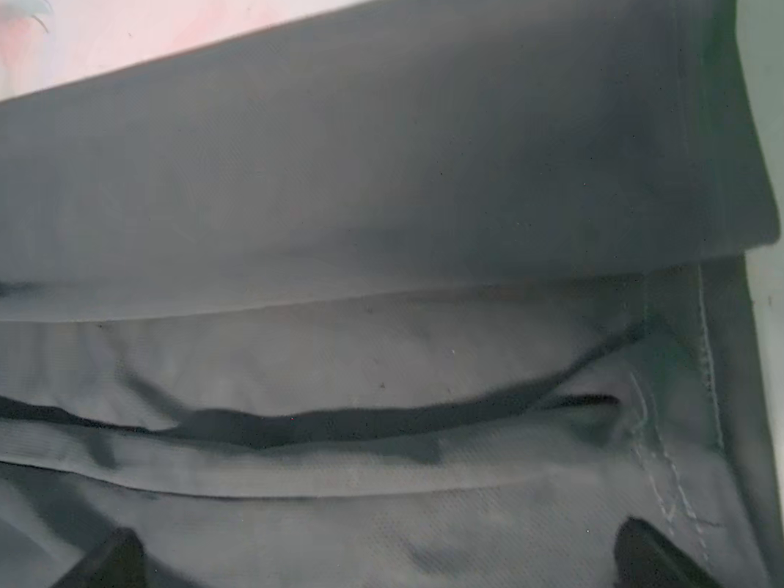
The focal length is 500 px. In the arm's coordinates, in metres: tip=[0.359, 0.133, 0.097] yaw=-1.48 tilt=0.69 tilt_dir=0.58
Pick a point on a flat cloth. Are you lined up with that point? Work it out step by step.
Flat cloth: at (342, 189)
Where the gripper would land if lowered vertically: (440, 466)
Error right in the picture ≈ -0.039 m
Error up in the picture ≈ 0.089 m
Picture right, in the arm's axes = (cos(yaw), sin(yaw)) = (cos(-1.48), sin(-1.48)) = (0.091, -0.996)
Picture up, in the arm's axes = (-sin(yaw), cos(yaw)) = (0.996, 0.091)
Move = error right × picture right + error up × picture up = -0.039 × (0.091, -0.996) + 0.089 × (0.996, 0.091) = (0.085, 0.047) m
Target = tip + move = (0.359, 0.133) + (0.085, 0.047) = (0.444, 0.180) m
Length of the move = √(0.085² + 0.047²) = 0.097 m
Lined up (within 0.02 m)? 0.097 ≥ 0.02, so no
